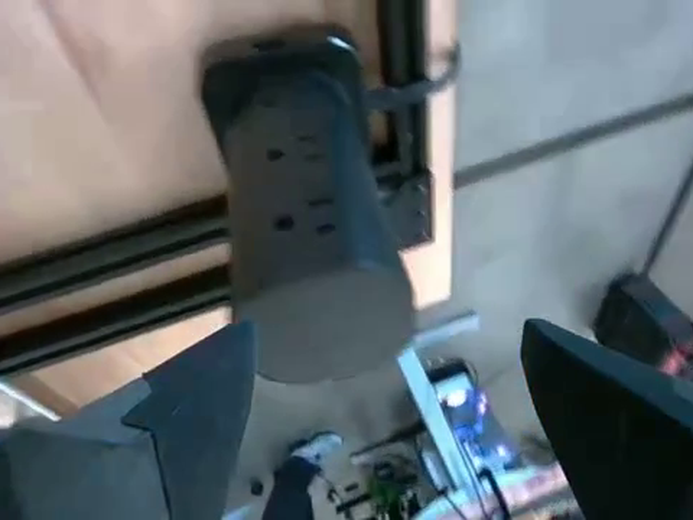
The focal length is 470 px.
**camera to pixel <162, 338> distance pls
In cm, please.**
33.0 centimetres

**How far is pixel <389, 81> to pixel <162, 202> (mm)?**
144 millimetres

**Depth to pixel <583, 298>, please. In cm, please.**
221.9 centimetres

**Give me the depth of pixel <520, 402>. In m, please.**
2.828 metres

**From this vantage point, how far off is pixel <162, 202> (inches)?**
10.6 inches

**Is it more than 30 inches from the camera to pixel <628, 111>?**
yes

